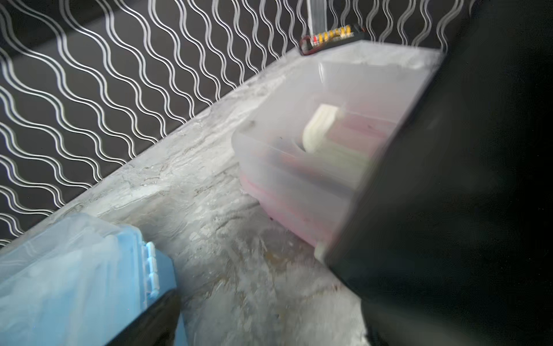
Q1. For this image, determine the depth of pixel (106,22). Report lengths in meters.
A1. From the lens, pixel (106,22) is about 0.341 m away.

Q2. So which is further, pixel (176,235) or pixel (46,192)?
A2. Of pixel (176,235) and pixel (46,192), the camera is farther from pixel (46,192).

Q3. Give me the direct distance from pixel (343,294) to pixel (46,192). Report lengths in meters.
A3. The distance from pixel (343,294) to pixel (46,192) is 0.564 m.

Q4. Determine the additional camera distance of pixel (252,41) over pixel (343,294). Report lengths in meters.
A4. The distance from the camera to pixel (252,41) minus the distance to pixel (343,294) comes out to 0.320 m.

